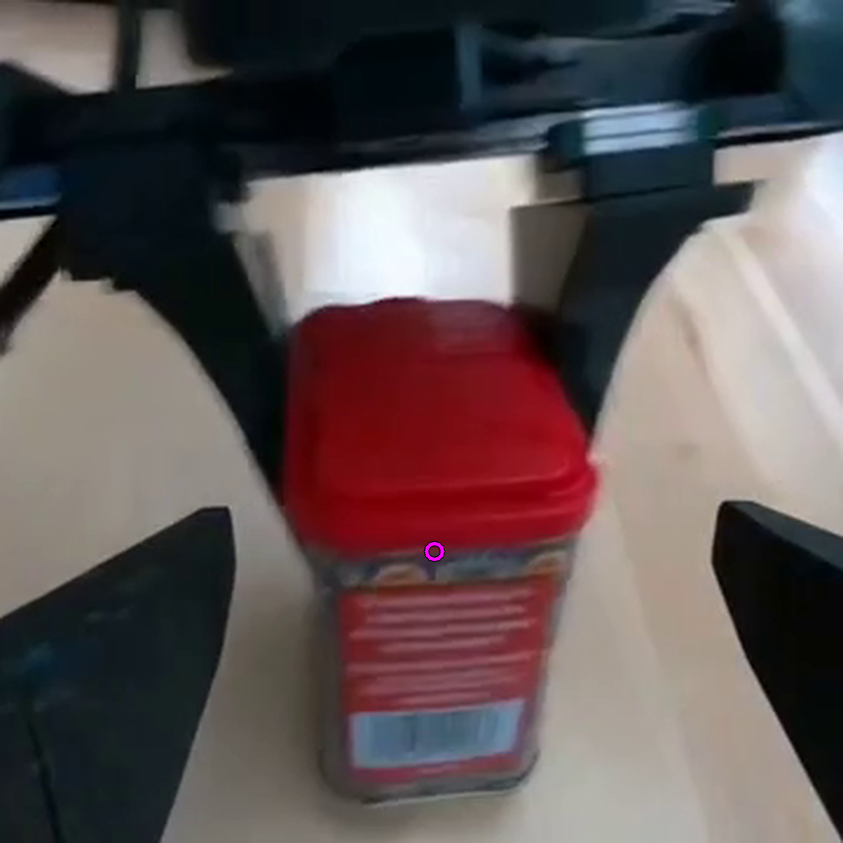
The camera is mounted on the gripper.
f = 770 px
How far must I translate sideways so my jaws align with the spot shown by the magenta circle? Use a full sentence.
Measured sideways from the fingers, the position of the spot shown by the magenta circle is 0.5cm left.

